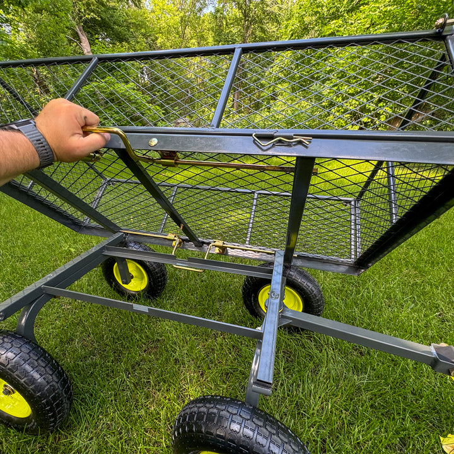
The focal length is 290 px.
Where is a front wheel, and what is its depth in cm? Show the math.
Pixel: (230, 430)
Edges: (174, 424), (303, 444)
Apparent span = sqrt((303 - 174)^2 + (444 - 424)^2) = 131 px
Real span: about 26.3 cm
Distance from the camera = focal length * real span / apparent span = 290 * 26.3 / 131 = 58.2 cm
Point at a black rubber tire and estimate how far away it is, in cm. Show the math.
Pixel: (291, 282)
Edges: (241, 291), (321, 291)
Apparent span = 321 - 241 = 80 px
Real span: about 30.0 cm
Distance from the camera = focal length * real span / apparent span = 290 * 30.0 / 80 = 108.8 cm
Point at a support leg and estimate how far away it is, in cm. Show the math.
Pixel: (29, 318)
Edges: (22, 335), (43, 296)
Apparent span = sqrt((43 - 22)^2 + (335 - 296)^2) = 44 px
Real span: about 12.4 cm
Distance from the camera = focal length * real span / apparent span = 290 * 12.4 / 44 = 81.7 cm
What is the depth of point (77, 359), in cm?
106.5
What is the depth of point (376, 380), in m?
0.972
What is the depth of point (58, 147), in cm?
56.6
